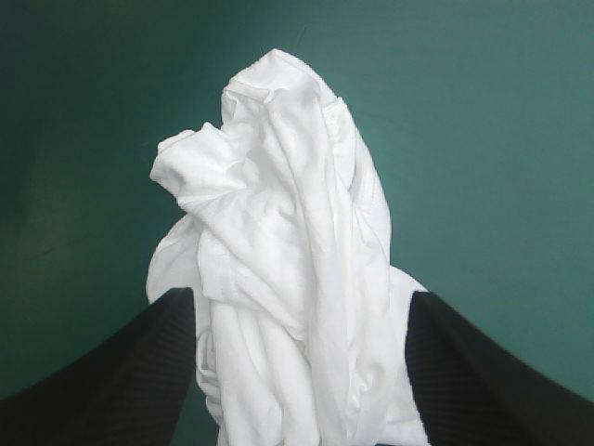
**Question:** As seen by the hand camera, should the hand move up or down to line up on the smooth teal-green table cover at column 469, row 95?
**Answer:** Up.

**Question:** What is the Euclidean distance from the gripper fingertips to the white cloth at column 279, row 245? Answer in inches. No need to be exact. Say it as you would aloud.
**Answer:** Four inches.

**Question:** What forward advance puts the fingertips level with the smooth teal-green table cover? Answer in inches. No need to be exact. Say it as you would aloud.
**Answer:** Eight inches.

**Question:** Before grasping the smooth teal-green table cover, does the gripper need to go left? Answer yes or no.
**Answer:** No.

